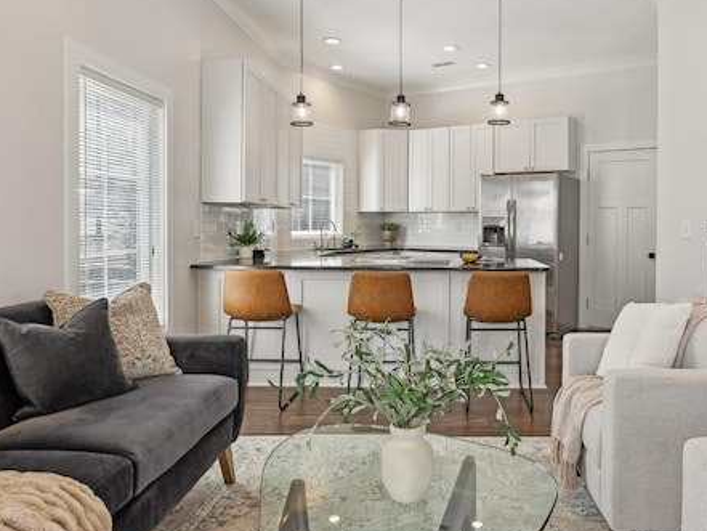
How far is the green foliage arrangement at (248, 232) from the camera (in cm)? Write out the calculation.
Edge pixels: (227, 234), (263, 234)
True span ≈ 30.0 cm
Span in pixels = 263 − 227 = 36 px
Focal length ≈ 570 px
Depth = focal length × true span / span in pixels = 570 × 30.0 / 36 = 475.0 cm
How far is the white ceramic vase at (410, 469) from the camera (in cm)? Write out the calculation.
Edge pixels: (406, 428), (406, 504)
True span ≈ 21.2 cm
Span in pixels = 504 − 428 = 76 px
Depth = focal length × true span / span in pixels = 570 × 21.2 / 76 = 159.0 cm
